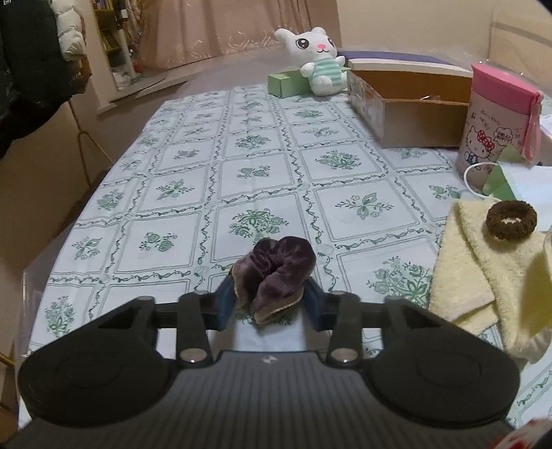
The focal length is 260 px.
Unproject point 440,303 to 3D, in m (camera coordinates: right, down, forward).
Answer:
(0.108, 0.054, 0.131)

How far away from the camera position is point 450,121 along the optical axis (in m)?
0.26

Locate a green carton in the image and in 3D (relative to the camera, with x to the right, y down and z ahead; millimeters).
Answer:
[286, 85], at (36, -288, 502)

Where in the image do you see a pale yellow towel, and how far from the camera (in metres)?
[483, 276], 0.138 metres

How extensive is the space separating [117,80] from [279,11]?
1.30 m

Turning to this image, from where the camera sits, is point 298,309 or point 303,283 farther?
point 298,309

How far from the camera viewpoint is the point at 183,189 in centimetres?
29.3

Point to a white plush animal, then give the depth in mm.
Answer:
(319, 59), 449 mm

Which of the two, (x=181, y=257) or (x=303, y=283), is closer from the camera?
(x=303, y=283)

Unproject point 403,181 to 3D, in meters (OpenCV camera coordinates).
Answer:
(0.142, -0.040, 0.247)

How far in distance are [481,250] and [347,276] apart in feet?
0.37

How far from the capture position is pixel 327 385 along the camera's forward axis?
4.8 cm

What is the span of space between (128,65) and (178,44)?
0.64 metres

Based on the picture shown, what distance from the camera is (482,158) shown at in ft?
0.69

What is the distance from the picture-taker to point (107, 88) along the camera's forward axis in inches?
49.16

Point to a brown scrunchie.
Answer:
[511, 220]

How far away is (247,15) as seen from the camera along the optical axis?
153.5cm

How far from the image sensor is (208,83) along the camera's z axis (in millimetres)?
739

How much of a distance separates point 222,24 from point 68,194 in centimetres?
161.9

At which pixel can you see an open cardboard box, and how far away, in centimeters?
(414,114), 26.3 centimeters

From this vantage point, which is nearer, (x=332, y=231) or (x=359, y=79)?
(x=332, y=231)

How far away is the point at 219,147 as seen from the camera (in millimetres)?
360

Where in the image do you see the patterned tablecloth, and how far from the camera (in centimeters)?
[242,166], 31.0 centimeters
